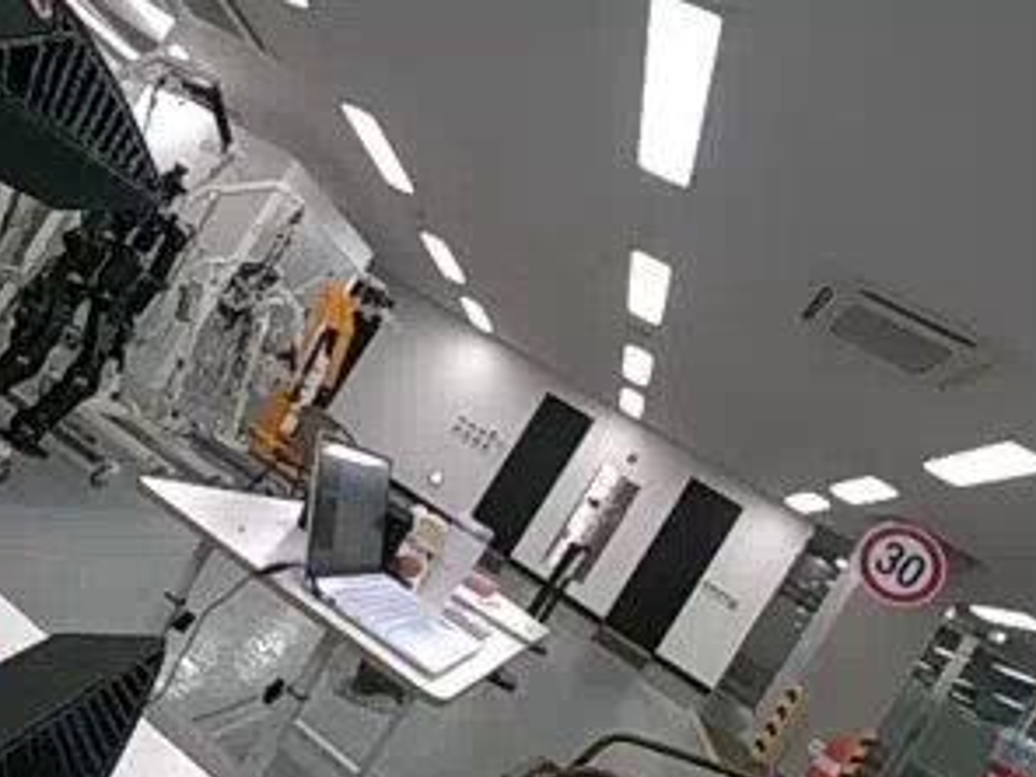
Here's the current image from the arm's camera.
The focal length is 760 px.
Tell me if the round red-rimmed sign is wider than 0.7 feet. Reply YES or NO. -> YES.
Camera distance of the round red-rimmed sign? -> 14.1 feet.
